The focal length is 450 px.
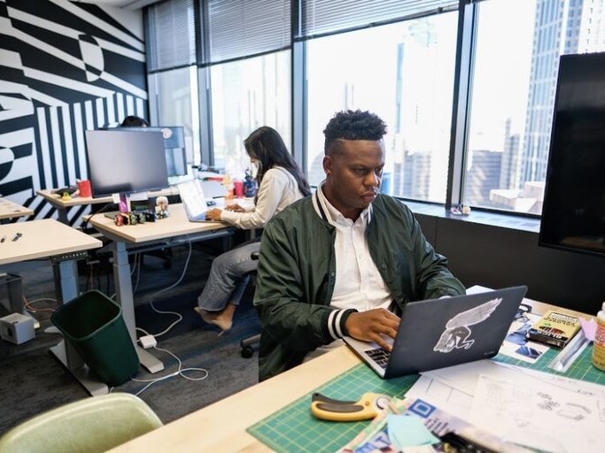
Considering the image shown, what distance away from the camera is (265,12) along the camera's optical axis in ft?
13.3

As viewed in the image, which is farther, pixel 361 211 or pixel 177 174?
pixel 177 174

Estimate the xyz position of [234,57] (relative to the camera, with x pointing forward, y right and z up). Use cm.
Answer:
(451, -68, 170)

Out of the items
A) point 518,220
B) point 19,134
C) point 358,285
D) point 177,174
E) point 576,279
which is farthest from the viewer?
point 19,134

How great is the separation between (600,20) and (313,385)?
7.54ft

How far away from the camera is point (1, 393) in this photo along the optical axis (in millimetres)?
2286

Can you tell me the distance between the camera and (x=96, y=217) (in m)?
2.78

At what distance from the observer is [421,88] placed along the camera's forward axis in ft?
9.96

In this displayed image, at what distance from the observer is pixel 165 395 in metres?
2.24

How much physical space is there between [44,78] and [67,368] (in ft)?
12.8

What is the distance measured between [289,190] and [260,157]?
0.93 ft

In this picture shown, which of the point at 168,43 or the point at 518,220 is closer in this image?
the point at 518,220

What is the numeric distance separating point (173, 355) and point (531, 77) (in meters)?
2.56

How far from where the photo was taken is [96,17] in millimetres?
5337

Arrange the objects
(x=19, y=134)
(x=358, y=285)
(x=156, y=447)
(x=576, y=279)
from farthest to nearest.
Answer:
1. (x=19, y=134)
2. (x=576, y=279)
3. (x=358, y=285)
4. (x=156, y=447)

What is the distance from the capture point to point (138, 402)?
0.96 metres

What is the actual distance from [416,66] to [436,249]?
129 cm

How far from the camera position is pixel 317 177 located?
154 inches

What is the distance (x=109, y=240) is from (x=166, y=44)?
3530mm

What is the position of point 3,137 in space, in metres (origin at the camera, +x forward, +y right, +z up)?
(4.86, -3.23, 0.96)

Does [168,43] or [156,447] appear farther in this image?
[168,43]

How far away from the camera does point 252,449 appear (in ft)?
2.48

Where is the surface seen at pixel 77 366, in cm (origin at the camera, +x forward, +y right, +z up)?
(242, -121, -76)
